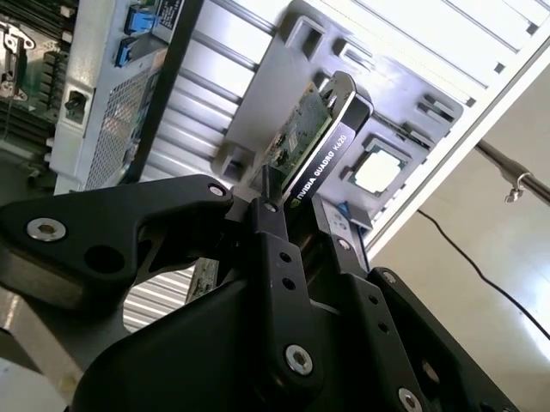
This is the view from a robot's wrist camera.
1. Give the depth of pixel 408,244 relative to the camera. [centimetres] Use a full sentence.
Along the camera's viewing axis, pixel 408,244 is 153.8 centimetres out.
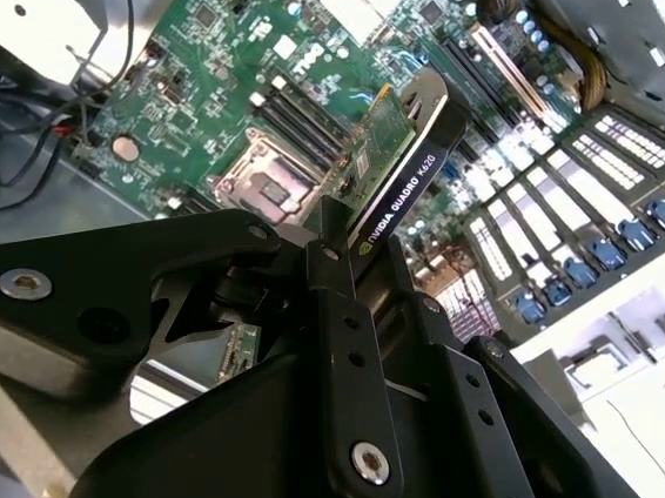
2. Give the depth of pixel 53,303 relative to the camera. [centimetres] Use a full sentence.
Along the camera's viewing axis, pixel 53,303 is 6.7 centimetres out.
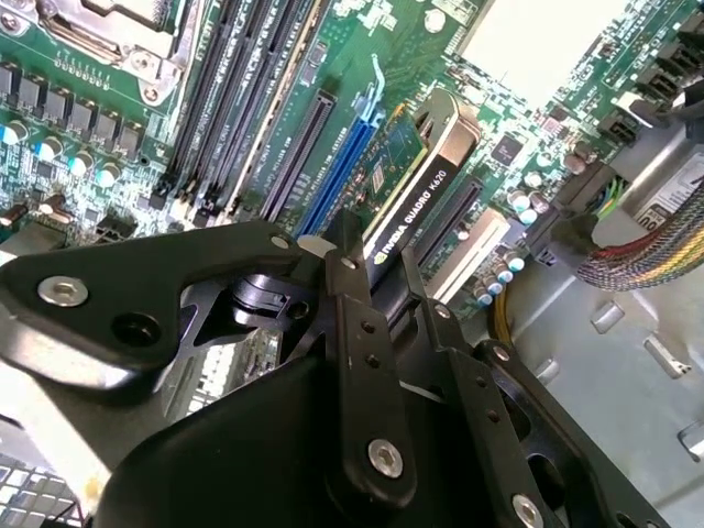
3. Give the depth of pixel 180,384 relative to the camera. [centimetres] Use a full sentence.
Along the camera's viewing axis, pixel 180,384 is 19.9 centimetres out.
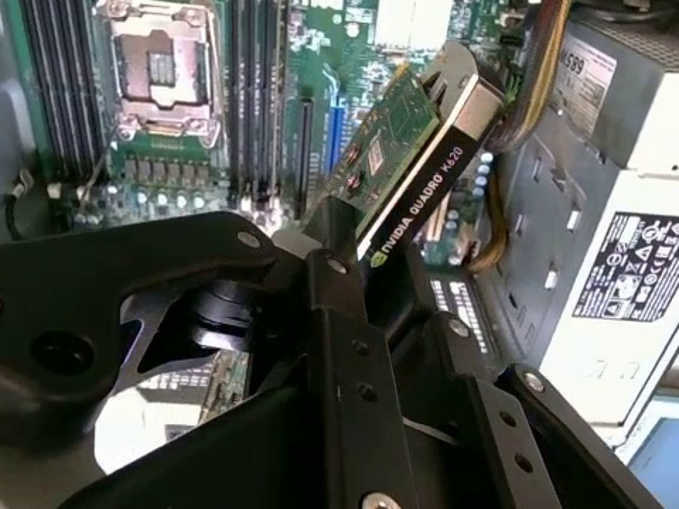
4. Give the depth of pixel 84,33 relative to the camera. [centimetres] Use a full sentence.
Along the camera's viewing axis, pixel 84,33 is 34.9 centimetres out.
